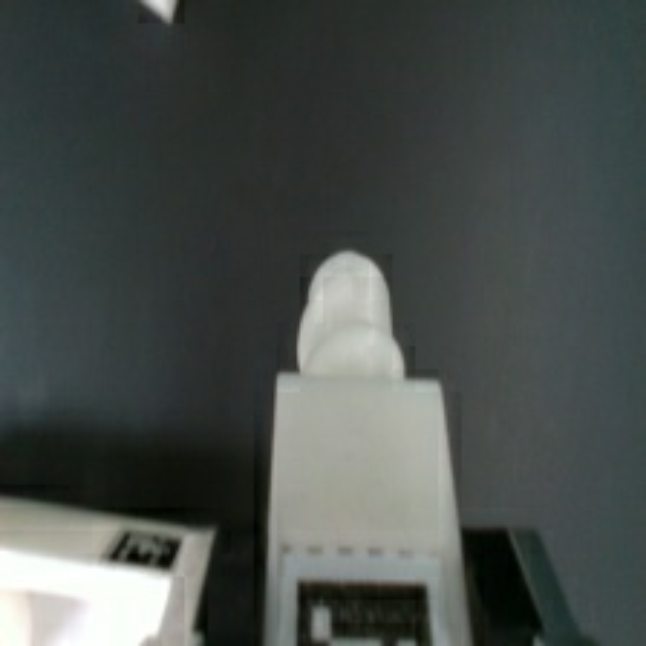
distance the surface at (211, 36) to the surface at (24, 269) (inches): 3
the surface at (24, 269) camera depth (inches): 7
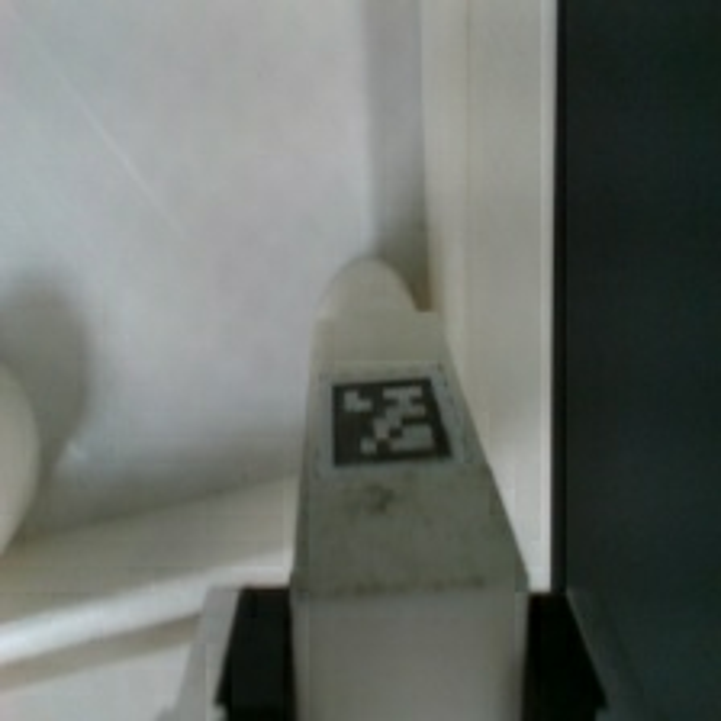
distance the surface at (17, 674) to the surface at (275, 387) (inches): 3
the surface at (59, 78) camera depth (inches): 5
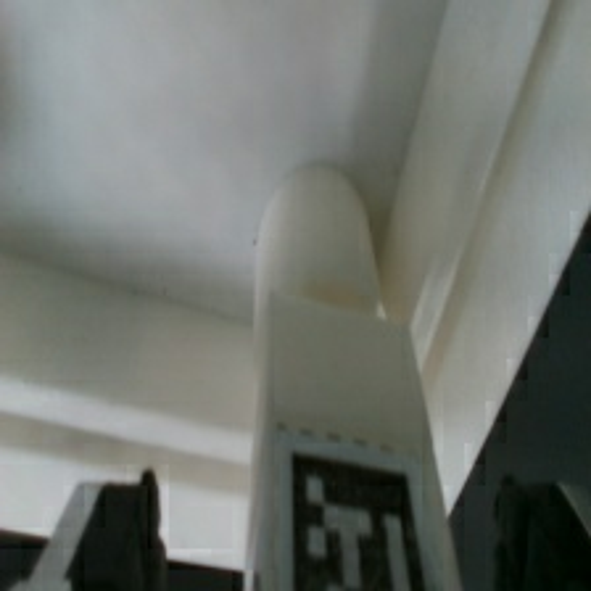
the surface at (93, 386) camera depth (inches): 4
